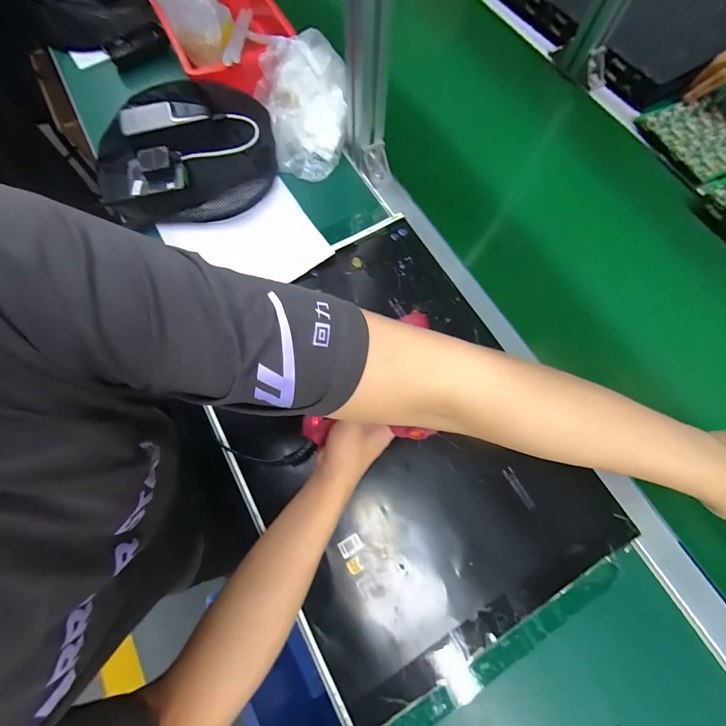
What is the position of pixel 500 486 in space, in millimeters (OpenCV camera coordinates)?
(158, 142, 372)

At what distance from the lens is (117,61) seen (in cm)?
58.8

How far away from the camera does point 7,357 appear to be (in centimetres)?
12.2

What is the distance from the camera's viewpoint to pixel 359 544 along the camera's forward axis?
353 millimetres

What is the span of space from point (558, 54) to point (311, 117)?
18.51 inches

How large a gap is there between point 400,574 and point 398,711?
11.3cm

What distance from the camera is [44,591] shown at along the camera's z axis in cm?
16.7

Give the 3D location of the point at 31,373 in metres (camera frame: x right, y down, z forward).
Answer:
(-0.131, 0.004, 0.128)

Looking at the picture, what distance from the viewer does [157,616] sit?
609 mm

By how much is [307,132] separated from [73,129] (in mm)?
594

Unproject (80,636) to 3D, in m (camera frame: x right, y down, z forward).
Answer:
(-0.186, 0.180, 0.213)

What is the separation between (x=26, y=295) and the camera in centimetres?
12.0

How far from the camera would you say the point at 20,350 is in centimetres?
12.3

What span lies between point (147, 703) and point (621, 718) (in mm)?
427

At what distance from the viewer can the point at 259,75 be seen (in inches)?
19.67

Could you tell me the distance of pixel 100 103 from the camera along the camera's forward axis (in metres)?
0.669

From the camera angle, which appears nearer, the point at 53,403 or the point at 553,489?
the point at 53,403

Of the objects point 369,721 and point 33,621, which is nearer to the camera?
point 33,621

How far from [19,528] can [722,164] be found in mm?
884

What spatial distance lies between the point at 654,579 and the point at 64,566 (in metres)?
0.506

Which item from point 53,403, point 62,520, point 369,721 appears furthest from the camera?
point 369,721

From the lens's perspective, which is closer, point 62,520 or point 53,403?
point 53,403

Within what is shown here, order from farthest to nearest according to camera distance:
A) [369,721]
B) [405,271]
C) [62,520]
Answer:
[405,271]
[369,721]
[62,520]
